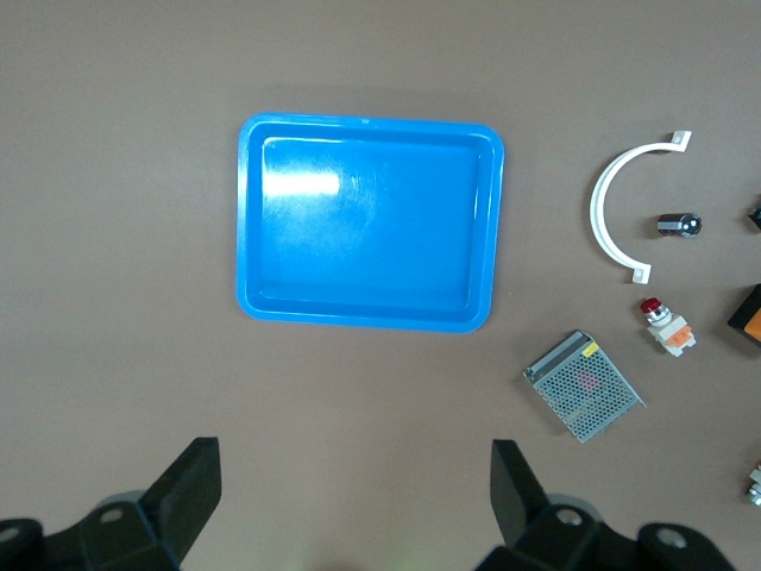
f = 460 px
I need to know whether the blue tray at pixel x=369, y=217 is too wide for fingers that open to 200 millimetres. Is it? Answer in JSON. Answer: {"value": true}
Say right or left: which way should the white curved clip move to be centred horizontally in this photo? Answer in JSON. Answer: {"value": "left"}
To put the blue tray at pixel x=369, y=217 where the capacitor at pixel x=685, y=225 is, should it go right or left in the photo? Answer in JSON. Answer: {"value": "right"}
